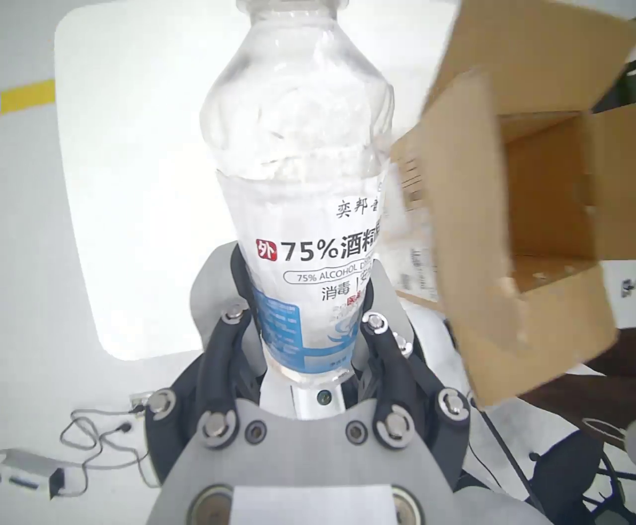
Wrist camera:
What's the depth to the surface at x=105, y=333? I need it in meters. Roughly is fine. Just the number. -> 0.38
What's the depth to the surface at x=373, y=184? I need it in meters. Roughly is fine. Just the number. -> 0.07
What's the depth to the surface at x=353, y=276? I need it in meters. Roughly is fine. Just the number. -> 0.09
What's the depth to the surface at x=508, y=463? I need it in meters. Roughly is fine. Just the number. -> 1.27
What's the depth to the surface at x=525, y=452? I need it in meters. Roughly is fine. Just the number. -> 1.34
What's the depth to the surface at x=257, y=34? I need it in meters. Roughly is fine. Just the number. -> 0.06
